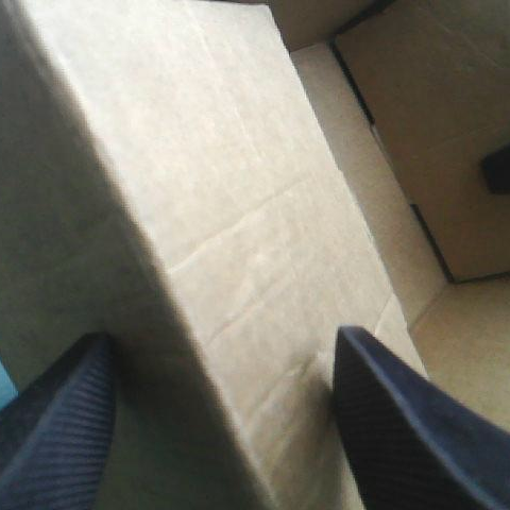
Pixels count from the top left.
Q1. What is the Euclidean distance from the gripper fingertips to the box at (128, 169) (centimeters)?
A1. 5.1cm

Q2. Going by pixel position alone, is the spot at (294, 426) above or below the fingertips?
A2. below

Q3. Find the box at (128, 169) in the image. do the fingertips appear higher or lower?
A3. lower

